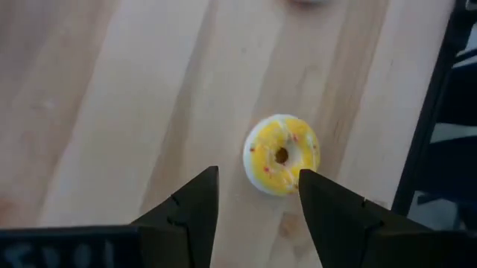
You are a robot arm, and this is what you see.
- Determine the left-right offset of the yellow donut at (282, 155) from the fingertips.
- 1.7 centimeters right
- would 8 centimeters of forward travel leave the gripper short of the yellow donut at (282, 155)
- no
